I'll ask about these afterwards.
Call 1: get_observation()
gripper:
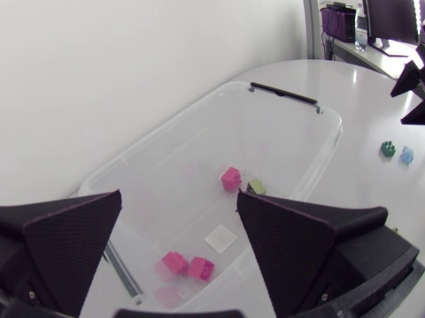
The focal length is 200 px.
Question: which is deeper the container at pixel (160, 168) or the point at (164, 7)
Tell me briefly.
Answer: Looks like the point at (164, 7).

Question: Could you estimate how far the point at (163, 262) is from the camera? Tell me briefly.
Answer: It's about 26.5cm away.

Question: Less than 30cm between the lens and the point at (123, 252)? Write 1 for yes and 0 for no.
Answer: 1

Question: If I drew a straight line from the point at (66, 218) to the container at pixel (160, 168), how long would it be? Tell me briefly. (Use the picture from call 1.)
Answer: ~21.3cm

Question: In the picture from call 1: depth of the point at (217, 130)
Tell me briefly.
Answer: The camera is 31.6cm from the point at (217, 130).

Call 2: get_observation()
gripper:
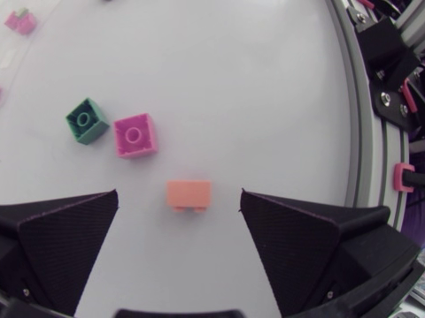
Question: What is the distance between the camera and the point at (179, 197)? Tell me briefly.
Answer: It's 14.0cm away.

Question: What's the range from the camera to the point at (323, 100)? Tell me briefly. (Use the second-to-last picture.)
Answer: About 52.8cm.

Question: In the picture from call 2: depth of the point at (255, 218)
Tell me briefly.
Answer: Somewhere near 9.5cm.

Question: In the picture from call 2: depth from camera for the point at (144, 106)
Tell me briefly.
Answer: The camera is 17.8cm from the point at (144, 106).

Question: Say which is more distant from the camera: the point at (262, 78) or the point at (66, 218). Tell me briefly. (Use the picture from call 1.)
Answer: The point at (262, 78) is farther.

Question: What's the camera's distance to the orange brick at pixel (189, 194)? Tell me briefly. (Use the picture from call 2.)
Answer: 14.1cm.

